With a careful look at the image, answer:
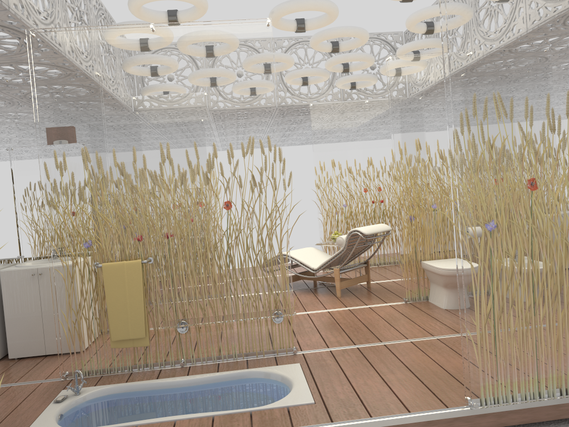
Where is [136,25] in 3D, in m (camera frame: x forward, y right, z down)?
(3.66, -1.10, -1.40)

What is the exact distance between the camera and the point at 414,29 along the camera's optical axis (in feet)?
18.4

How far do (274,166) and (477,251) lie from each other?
1687 mm

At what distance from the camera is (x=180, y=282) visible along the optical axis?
376 cm

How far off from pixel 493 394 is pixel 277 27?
401 centimetres

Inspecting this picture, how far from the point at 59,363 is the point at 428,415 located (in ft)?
8.74

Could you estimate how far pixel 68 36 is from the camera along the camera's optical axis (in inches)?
142

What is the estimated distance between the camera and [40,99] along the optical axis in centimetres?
361

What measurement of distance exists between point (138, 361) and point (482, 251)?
8.52 ft

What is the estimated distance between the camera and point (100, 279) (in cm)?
370

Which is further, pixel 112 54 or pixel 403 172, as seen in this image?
pixel 403 172

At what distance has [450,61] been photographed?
2.62m

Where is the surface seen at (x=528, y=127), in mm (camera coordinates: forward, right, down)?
(2676, 1326, -466)

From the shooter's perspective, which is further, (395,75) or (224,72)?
(395,75)

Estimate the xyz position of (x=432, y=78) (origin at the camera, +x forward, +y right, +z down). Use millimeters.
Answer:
(5183, 1557, -1417)

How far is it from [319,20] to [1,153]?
3.45 metres

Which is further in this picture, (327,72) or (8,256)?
(327,72)

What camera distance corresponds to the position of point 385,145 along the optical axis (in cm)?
771

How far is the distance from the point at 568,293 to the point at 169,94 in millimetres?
2942

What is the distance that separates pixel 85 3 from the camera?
582 cm

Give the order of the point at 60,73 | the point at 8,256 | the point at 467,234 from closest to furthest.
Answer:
the point at 467,234 → the point at 60,73 → the point at 8,256

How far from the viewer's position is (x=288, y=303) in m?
3.84

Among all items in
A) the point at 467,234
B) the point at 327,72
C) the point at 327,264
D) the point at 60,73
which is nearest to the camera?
the point at 467,234
